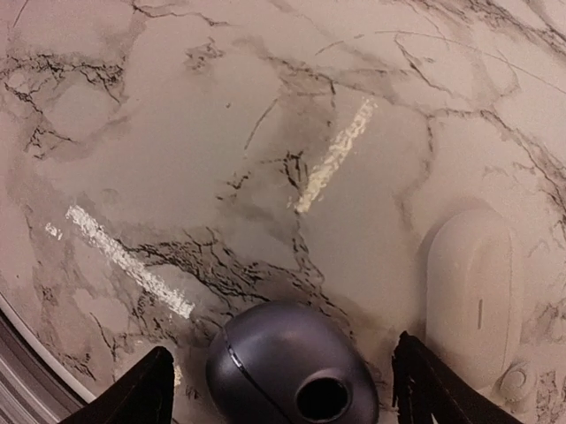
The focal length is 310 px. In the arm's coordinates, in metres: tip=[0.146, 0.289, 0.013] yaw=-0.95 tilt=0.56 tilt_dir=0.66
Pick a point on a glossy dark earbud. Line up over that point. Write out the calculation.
Glossy dark earbud: pixel (281, 367)
Where the gripper would land: (279, 364)
Gap right in the picture ~ 0.002 m
Gap up in the picture ~ 0.004 m
Picture right, in the arm's axes = (cos(yaw), sin(yaw)) = (cos(-0.95), sin(-0.95)) = (0.582, -0.813)
Picture up, in the arm's axes = (-sin(yaw), cos(yaw)) = (0.813, 0.582)
Move = gap right * picture right + gap up * picture up = 0.002 * (0.582, -0.813) + 0.004 * (0.813, 0.582) = (0.004, 0.001) m
Target = tip + move = (0.146, 0.289) + (0.004, 0.001) = (0.150, 0.290) m
Length of the move = sqrt(0.004**2 + 0.001**2) = 0.004 m
Lined up already (within 0.02 m)? 0.004 < 0.02, so yes
